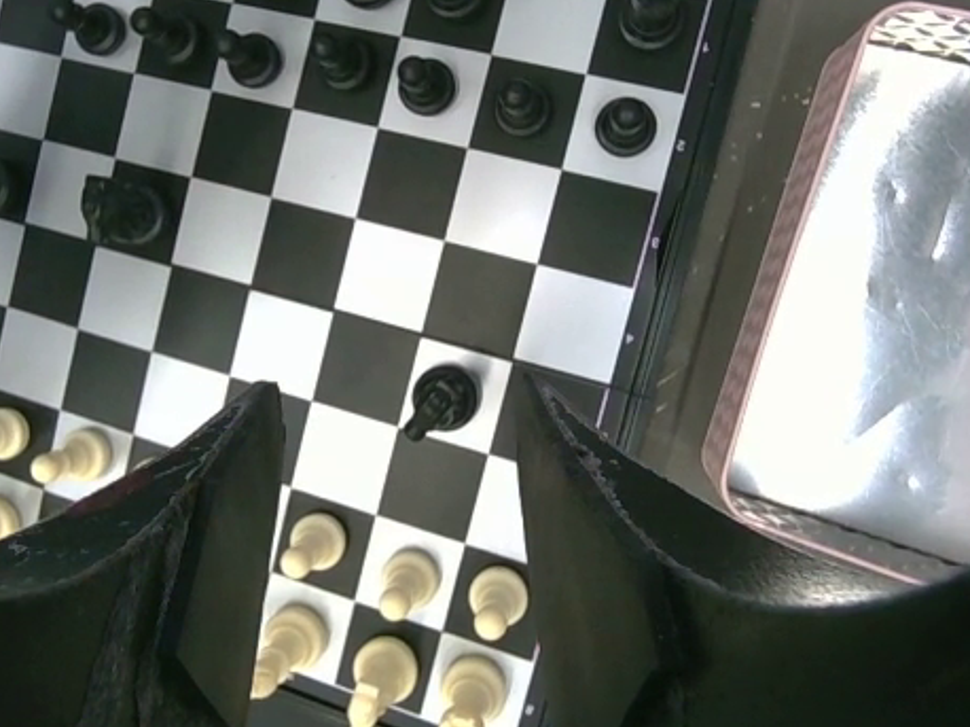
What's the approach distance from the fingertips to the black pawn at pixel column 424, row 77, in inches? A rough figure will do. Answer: 6
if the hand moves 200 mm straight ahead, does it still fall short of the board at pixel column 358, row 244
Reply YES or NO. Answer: NO.
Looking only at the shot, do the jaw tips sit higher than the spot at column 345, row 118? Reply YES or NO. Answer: NO.
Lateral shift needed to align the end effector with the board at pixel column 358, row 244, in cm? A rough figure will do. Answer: left by 2
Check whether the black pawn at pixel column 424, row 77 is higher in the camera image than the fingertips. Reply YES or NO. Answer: YES.
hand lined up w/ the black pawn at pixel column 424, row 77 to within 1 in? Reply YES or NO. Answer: NO.
